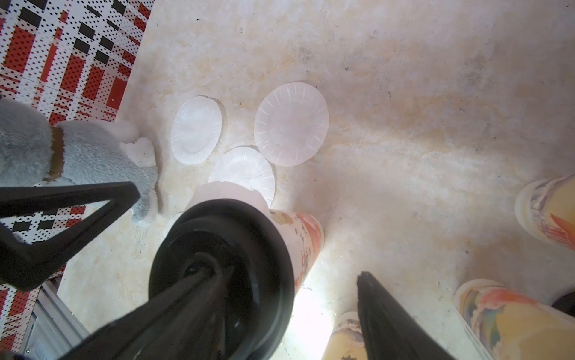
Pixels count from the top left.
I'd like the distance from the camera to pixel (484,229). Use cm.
21.4 centimeters.

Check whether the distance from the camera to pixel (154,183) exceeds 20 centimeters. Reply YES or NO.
YES.

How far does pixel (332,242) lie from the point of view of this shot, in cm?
26.5 centimeters.

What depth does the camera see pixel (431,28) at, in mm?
253 millimeters.

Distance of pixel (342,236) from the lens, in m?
0.262 meters.

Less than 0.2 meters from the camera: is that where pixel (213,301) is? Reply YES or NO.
YES.

